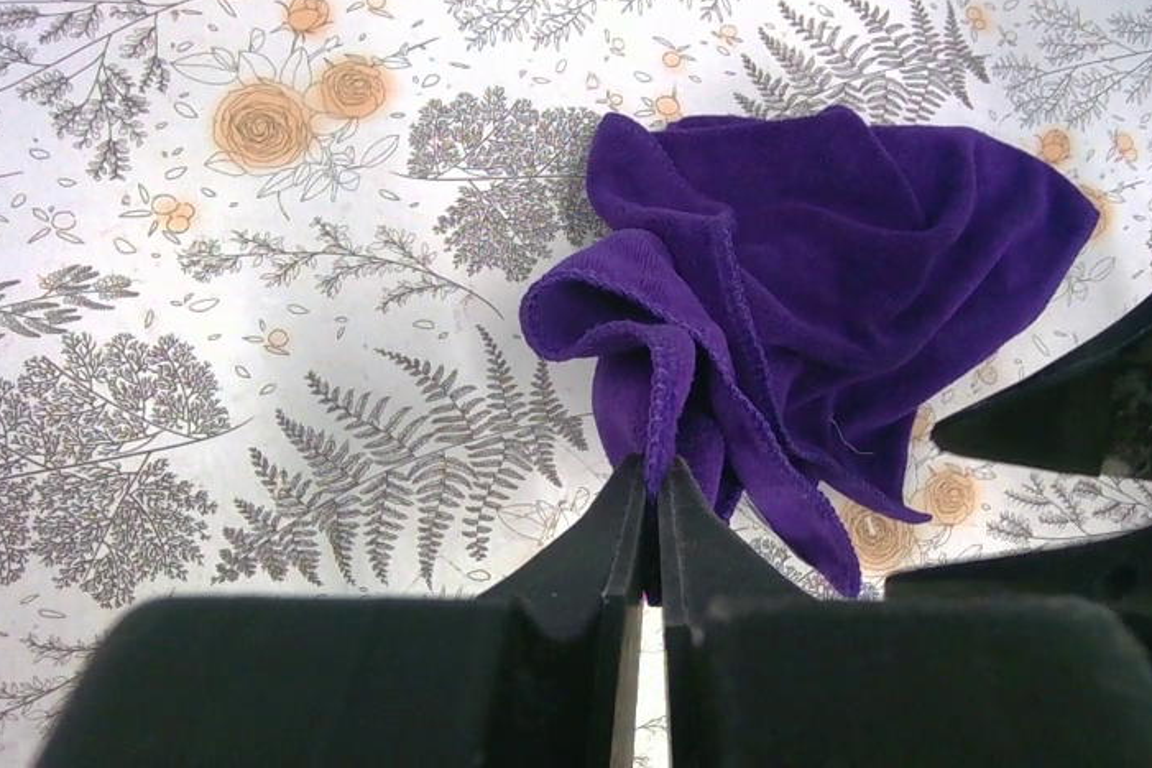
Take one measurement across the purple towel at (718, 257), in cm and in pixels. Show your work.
Actual span ≈ 18.5 cm
Edges: (589, 187), (950, 382)
Span in the image = √((950 − 589)² + (382 − 187)²) = 410 px
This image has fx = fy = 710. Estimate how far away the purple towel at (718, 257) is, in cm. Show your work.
Depth = focal length × actual span ÷ span in the image = 710 × 18.5 ÷ 410 = 32.0 cm
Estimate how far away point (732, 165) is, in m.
0.315
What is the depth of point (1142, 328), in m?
0.195
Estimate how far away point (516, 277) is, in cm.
31.3
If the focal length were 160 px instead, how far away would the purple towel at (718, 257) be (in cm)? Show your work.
Depth = focal length × actual span ÷ span in the image = 160 × 18.5 ÷ 410 = 7.2 cm
